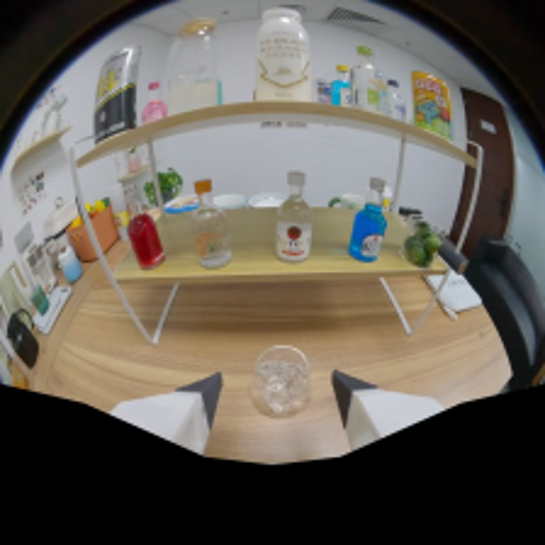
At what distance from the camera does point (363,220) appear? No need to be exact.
0.22 m.

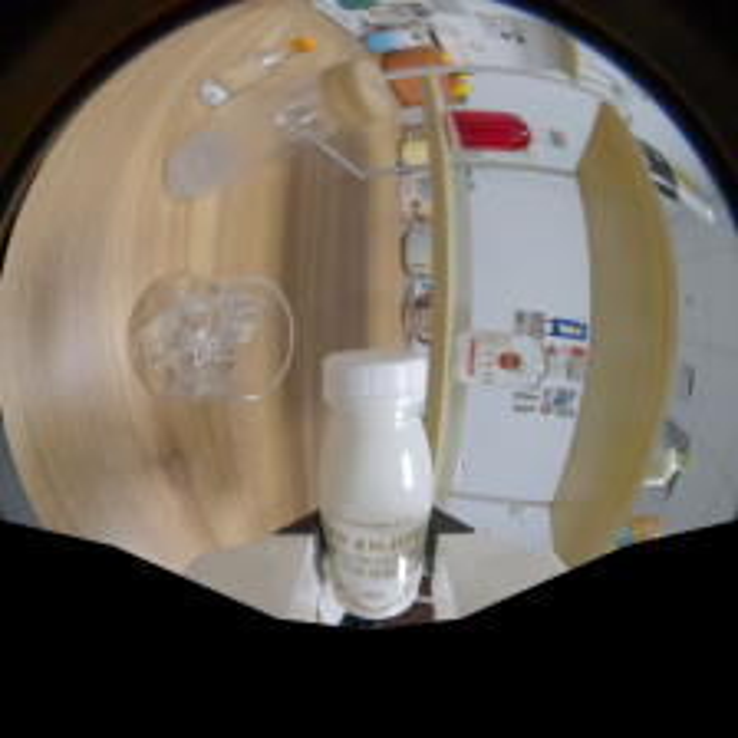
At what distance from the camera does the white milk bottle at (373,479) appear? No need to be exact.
0.09 m.

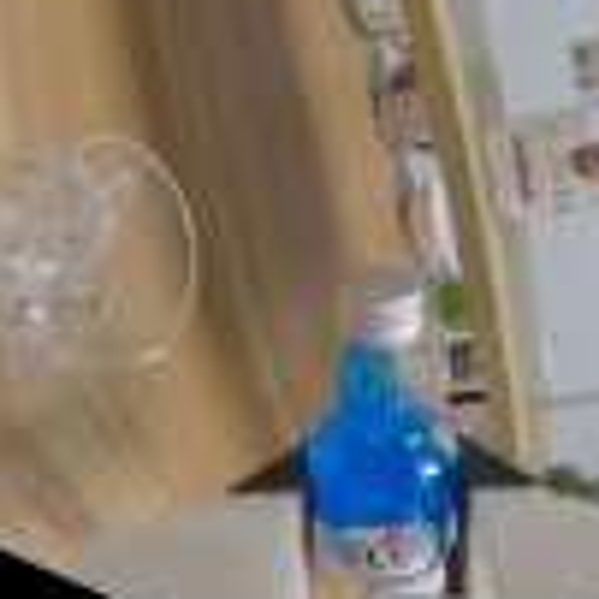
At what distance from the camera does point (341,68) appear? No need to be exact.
0.48 m.

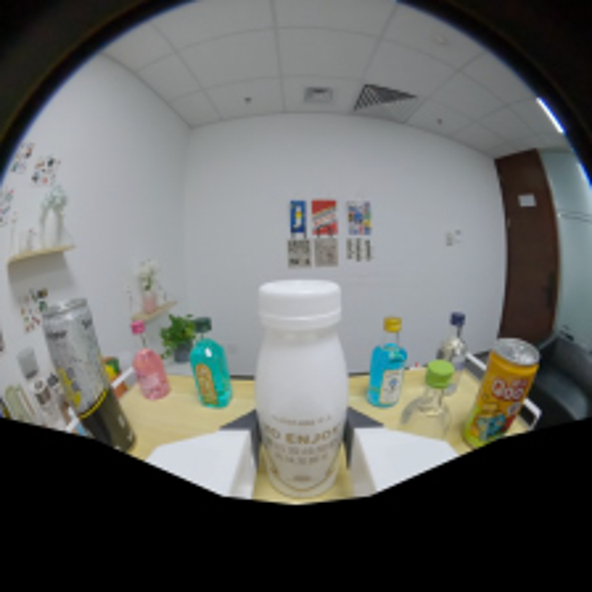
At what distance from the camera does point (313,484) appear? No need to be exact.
0.11 m.

